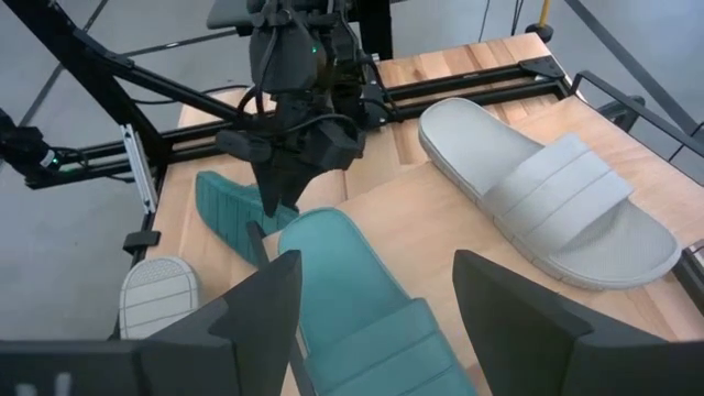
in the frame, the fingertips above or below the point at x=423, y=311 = above
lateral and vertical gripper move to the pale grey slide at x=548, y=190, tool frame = right by 6.1 in / down by 1.6 in
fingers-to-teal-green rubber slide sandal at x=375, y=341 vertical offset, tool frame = down by 4.7 in
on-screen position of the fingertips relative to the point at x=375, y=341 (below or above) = above
